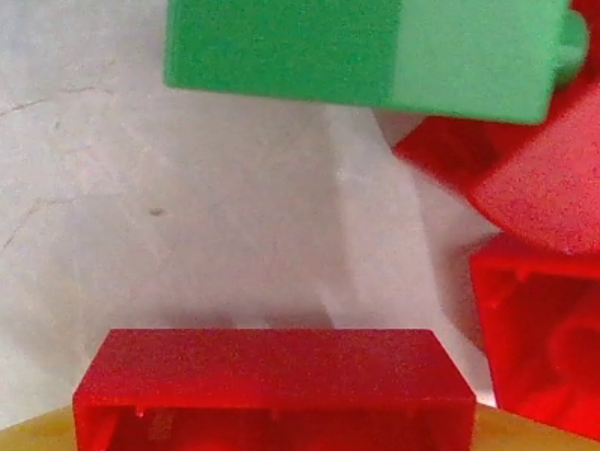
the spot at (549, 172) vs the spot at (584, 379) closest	spot at (549, 172)
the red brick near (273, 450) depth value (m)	0.080
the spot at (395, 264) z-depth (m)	0.097
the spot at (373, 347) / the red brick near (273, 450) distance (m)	0.020
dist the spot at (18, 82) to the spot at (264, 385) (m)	0.056
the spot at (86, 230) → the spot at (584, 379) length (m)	0.076
